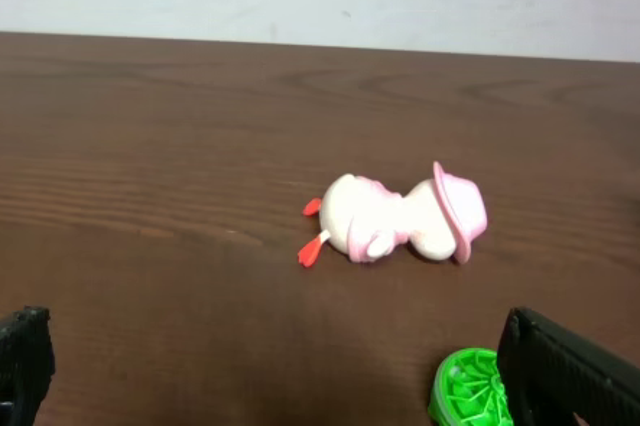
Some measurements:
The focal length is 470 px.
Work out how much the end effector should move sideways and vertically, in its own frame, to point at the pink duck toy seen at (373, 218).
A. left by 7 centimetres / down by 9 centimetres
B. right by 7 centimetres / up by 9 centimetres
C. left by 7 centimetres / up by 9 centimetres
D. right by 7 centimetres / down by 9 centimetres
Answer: D
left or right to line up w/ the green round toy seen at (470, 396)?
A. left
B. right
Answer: B
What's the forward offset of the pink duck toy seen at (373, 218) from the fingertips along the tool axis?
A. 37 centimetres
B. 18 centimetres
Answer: B
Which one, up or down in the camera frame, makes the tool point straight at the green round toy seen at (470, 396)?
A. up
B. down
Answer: B
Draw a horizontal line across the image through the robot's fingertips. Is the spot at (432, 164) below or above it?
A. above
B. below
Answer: A
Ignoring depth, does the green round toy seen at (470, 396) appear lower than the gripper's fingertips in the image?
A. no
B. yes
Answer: B
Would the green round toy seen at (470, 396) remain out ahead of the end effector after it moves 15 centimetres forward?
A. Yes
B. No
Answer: B
